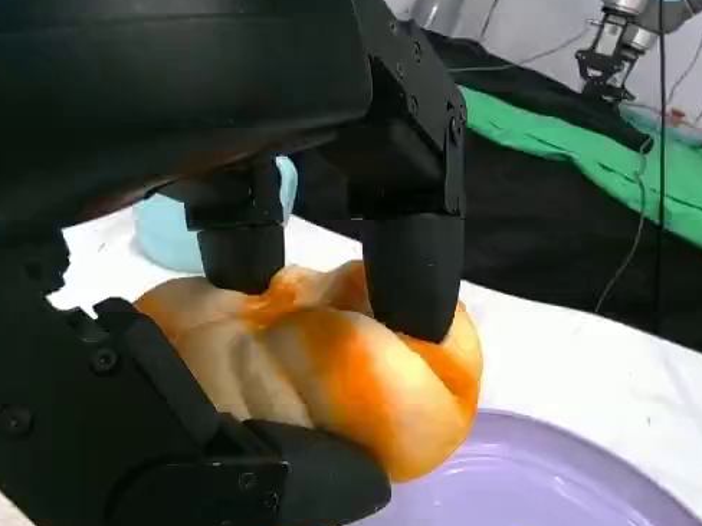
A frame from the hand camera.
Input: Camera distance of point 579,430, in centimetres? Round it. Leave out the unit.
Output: 36
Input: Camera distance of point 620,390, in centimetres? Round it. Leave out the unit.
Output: 43
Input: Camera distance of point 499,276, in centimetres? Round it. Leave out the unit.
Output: 73
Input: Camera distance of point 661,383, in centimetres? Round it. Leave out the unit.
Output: 46
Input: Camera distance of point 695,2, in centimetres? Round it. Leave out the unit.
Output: 109
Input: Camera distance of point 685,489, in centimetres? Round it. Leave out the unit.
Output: 34
